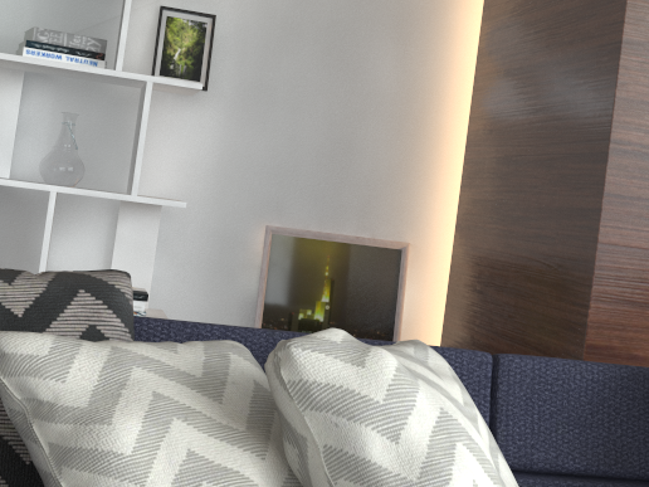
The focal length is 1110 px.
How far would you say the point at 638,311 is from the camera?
2742mm

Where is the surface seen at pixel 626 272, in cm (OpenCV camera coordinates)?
(75, 7, 273)

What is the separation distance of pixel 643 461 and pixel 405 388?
1.81 feet

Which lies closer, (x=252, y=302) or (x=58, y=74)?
(x=58, y=74)

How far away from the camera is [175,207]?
333 cm

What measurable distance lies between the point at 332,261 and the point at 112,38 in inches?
40.4

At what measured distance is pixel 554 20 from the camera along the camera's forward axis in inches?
122

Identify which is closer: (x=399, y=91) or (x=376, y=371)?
(x=376, y=371)

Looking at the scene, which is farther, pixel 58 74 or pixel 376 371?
pixel 58 74

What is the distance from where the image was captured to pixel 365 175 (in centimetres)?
377

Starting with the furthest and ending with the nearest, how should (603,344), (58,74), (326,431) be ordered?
(58,74) → (603,344) → (326,431)

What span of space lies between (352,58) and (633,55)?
1.24 meters

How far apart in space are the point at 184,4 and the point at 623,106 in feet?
5.12

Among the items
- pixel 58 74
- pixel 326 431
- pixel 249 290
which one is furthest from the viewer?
pixel 249 290

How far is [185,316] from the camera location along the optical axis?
3.67m

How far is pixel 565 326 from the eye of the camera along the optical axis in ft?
9.29

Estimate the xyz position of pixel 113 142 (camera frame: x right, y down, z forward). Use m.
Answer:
(-0.68, -0.32, 3.58)

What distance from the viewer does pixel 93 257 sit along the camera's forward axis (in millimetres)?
3591

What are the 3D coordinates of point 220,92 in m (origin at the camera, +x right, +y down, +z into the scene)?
(-0.34, -0.50, 3.64)

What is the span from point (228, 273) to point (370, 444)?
247 cm

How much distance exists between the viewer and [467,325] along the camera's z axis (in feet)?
11.5

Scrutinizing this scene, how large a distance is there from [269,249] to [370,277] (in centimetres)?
36

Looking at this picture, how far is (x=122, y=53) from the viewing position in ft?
10.7
